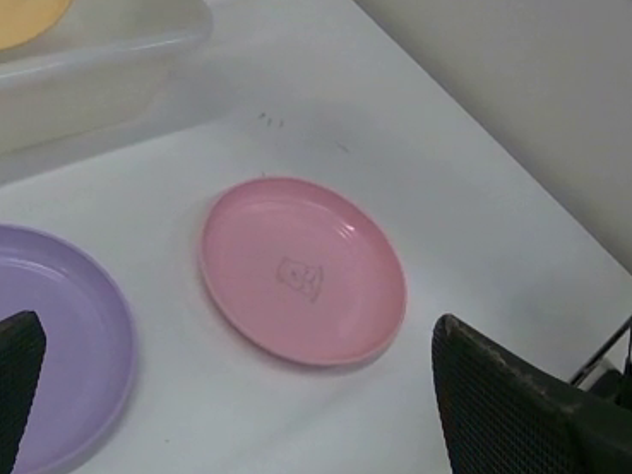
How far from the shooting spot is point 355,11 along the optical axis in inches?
37.40

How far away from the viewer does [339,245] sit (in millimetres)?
662

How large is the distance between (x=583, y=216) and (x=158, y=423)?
61.4 centimetres

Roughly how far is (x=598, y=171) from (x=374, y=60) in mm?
309

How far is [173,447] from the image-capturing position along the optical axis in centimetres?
47.4

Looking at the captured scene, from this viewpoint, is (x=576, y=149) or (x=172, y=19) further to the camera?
(x=576, y=149)

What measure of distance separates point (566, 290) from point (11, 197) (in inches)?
22.78

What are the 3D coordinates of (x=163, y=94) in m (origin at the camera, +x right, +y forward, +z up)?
(-0.159, 0.691, 0.148)

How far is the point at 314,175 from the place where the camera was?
27.93 inches

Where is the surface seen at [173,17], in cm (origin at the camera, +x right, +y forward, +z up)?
(-13.1, 60.9, 20.1)

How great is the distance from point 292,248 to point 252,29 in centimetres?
33.1

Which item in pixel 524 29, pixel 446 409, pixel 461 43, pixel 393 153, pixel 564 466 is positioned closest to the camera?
pixel 564 466

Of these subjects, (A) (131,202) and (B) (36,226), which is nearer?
(B) (36,226)

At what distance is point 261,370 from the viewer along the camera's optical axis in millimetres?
542

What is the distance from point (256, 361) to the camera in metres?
0.55

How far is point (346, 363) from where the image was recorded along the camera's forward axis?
1.861 feet

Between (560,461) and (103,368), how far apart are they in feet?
1.47

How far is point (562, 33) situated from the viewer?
812 millimetres

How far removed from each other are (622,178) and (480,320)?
0.29m

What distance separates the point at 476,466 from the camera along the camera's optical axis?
0.383 ft

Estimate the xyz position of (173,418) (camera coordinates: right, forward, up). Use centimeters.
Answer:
(-10.5, 48.8, -13.4)

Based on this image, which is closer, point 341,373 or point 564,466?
point 564,466

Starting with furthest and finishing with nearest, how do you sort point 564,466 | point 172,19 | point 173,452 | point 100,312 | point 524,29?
point 524,29 > point 172,19 > point 100,312 > point 173,452 > point 564,466
